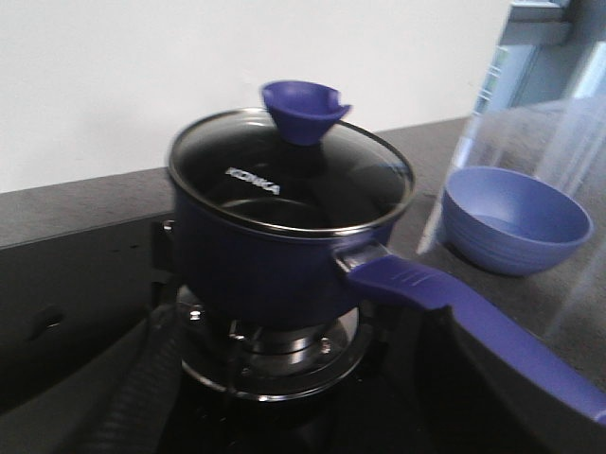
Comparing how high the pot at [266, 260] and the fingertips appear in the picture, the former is higher.
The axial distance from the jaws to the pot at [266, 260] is 14 centimetres.
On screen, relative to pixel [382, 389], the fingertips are higher.
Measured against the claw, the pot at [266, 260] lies left.
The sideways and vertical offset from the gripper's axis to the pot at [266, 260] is 2 centimetres to the left and 5 centimetres down.
